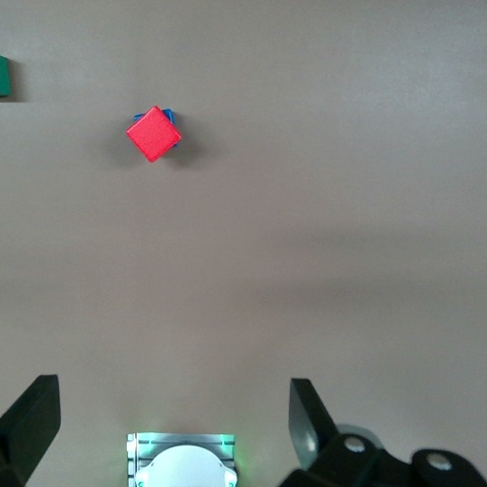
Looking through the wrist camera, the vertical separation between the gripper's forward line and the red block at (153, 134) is 156 millimetres up.
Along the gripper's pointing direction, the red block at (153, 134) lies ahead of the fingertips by 330 millimetres.
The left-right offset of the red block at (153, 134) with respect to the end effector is 47 millimetres to the left.
